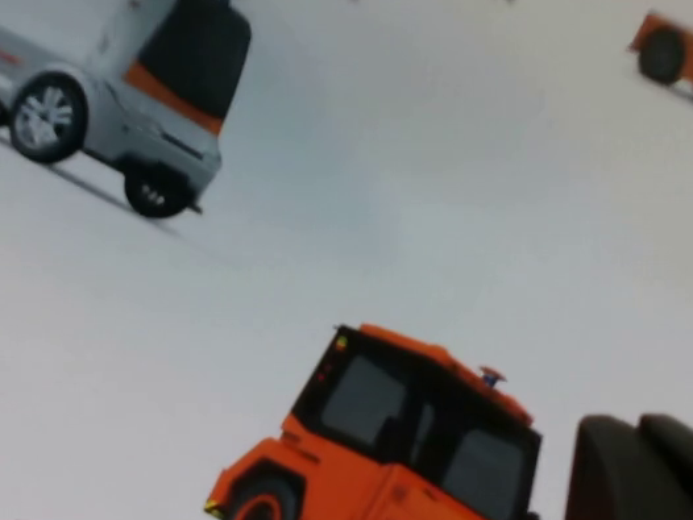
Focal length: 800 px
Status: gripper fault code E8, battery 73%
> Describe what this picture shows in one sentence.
A tilted, slightly blurry view shows pictures of a silver vehicle and an orange vehicle on a pale surface, with part of another orange one at the upper right and dark gripper fingers at the lower right.
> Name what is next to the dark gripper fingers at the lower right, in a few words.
A vehicle picture with dark windows
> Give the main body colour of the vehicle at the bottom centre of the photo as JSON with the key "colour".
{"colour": "orange"}
> I need to know if pixel x=428, y=58 is closer than 460 mm to the camera. Format: JSON
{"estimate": true}
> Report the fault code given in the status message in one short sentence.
The gripper fault code is E8.
> Need depth of pixel x=153, y=152 from the camera. Measure in mm. A rough figure will do. Format: JSON
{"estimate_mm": 184}
> Depth to the spot located at x=290, y=192, please. Measure in mm. A rough figure will do. Format: JSON
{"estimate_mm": 184}
